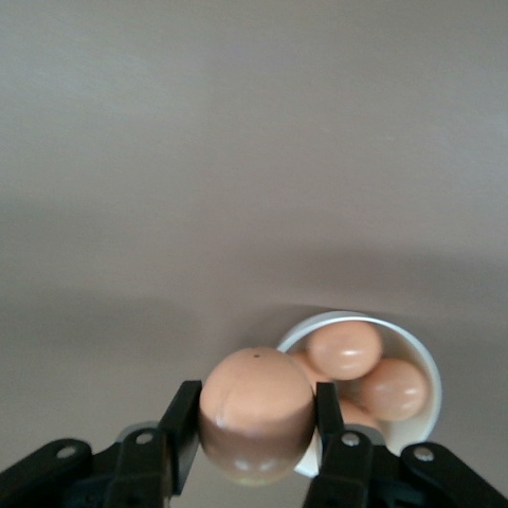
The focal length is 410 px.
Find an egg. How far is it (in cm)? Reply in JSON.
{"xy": [257, 410], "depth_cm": 13.8}
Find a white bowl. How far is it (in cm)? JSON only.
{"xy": [401, 344], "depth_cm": 28.3}
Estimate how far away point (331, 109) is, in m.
0.272
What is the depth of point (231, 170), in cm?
27.7
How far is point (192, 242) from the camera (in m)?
0.286
